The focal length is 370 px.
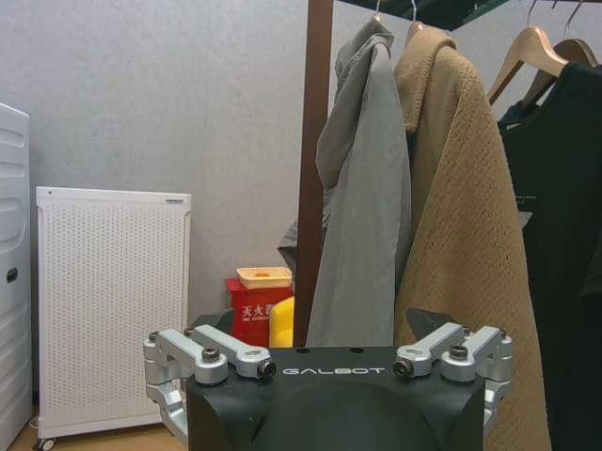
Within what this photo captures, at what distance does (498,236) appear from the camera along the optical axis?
0.309 m

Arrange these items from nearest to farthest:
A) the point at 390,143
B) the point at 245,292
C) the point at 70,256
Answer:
the point at 390,143 < the point at 70,256 < the point at 245,292

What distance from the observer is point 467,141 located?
1.049ft

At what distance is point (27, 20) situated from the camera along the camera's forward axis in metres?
1.610

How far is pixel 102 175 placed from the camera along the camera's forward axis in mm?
1792

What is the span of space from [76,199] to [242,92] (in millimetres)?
993

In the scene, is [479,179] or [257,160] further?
[257,160]

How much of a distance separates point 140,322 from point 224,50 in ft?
4.593

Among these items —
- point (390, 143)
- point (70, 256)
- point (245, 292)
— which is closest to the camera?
point (390, 143)

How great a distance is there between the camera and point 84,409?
5.054 feet

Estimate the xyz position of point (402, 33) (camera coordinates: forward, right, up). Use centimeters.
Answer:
(205.1, 55.4, 109.8)

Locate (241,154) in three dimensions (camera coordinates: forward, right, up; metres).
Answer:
(2.015, -0.333, 0.412)

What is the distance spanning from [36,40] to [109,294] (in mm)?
1176

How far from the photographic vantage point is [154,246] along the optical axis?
5.110 ft

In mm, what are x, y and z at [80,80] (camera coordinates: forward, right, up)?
(1708, -1032, 698)

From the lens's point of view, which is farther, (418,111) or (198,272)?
(198,272)

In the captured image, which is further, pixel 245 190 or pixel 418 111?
pixel 245 190

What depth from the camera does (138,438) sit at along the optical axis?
1598mm

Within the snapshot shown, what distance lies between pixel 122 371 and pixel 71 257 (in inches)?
20.96

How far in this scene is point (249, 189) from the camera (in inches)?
81.02

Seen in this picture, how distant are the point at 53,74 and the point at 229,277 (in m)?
1.280

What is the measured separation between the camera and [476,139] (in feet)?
1.047

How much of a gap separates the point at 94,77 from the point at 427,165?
1.870 metres
